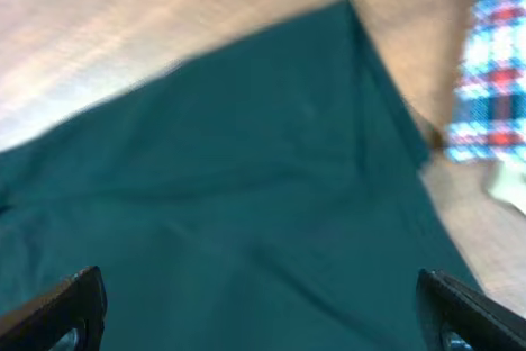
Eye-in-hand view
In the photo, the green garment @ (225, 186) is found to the left of the gripper.
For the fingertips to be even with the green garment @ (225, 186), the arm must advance eighteen centimetres.
